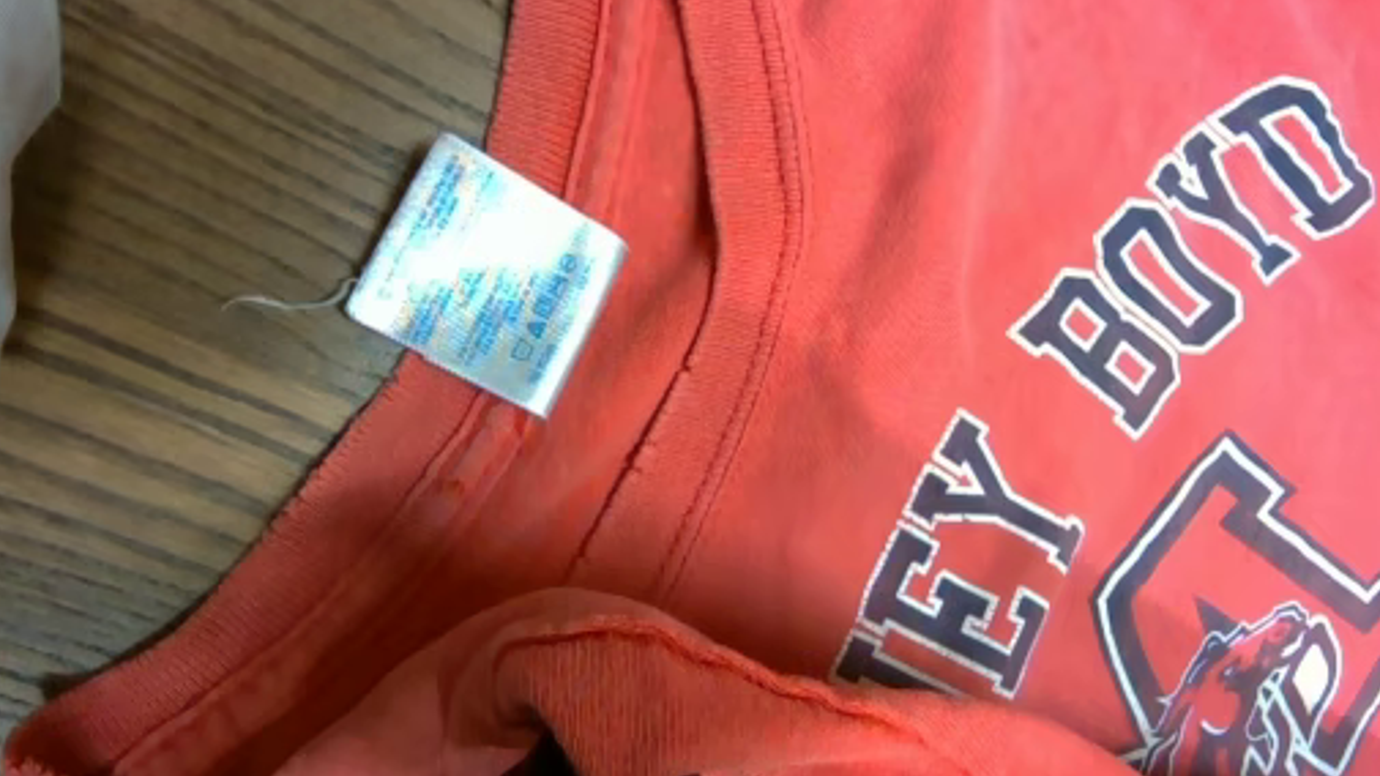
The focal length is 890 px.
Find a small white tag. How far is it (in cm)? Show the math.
Position in the image: (493, 263)
Endpoints: (391, 220), (588, 327)
Size in the image = √((588 − 391)² + (327 − 220)²) = 224 px
Actual size ≈ 3.6 cm
Depth = focal length × actual size / size in the image = 890 × 3.6 / 224 = 14.3 cm
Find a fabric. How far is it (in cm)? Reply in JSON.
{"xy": [1009, 433], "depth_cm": 18.3}
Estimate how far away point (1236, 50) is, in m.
0.188
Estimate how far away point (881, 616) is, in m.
0.180
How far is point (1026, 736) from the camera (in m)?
0.180
